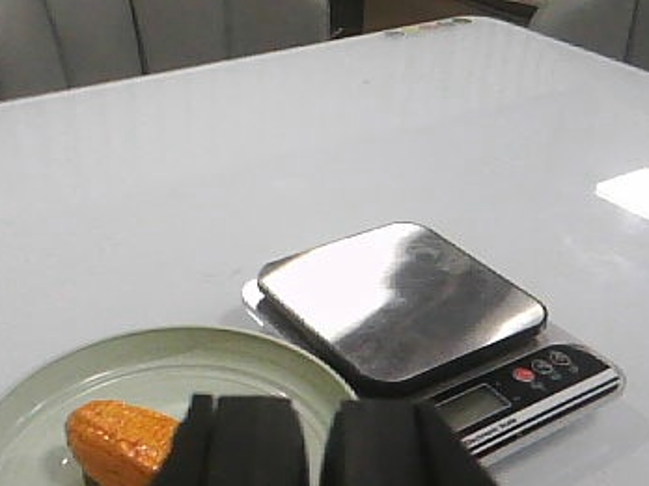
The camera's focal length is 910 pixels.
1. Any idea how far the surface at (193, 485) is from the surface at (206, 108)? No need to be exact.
0.83 m
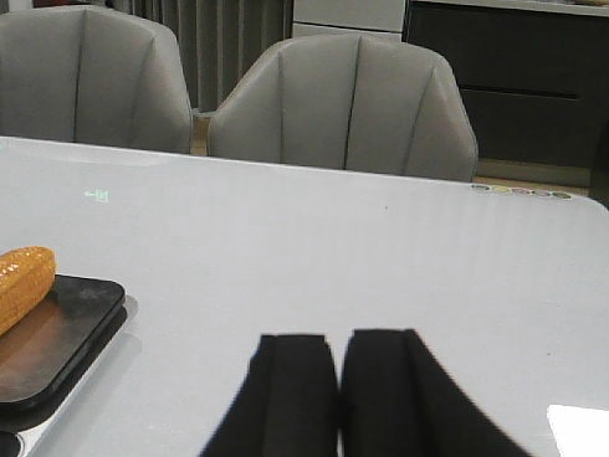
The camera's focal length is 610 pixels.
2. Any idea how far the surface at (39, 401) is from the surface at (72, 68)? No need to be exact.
0.97 m
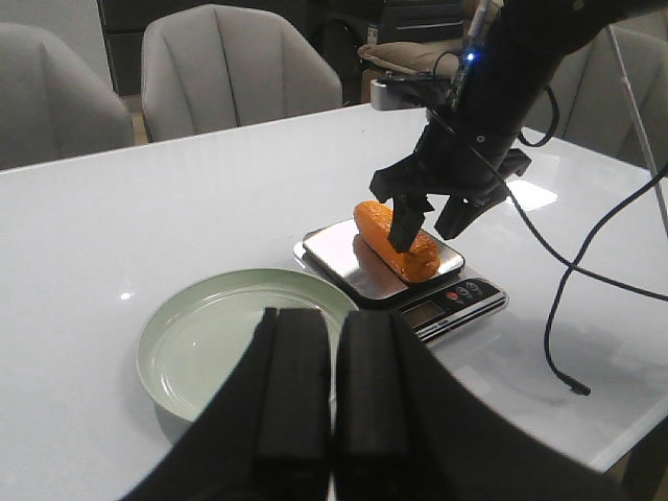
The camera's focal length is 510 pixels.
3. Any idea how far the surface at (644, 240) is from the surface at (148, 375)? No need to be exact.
0.60 m
